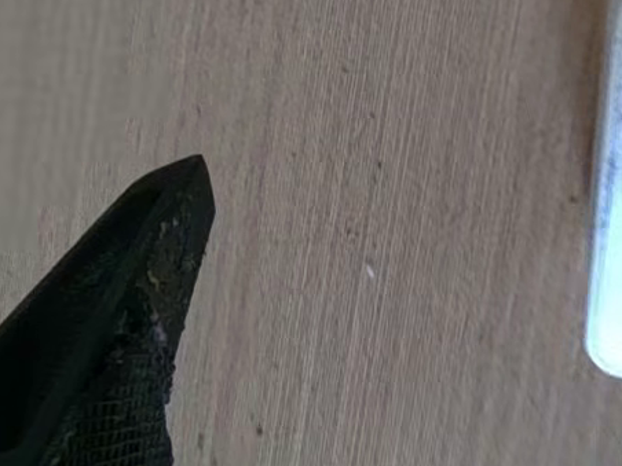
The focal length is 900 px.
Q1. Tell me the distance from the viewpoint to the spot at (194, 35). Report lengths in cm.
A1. Approximately 22.7 cm.

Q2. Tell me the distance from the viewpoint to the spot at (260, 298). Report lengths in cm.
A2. Approximately 22.3 cm.

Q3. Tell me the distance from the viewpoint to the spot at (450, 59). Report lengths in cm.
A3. Approximately 20.6 cm.

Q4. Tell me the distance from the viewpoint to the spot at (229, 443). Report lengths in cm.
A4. Approximately 22.3 cm.

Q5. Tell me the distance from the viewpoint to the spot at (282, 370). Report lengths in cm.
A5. Approximately 22.0 cm.

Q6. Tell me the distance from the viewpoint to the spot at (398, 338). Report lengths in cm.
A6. Approximately 21.1 cm.

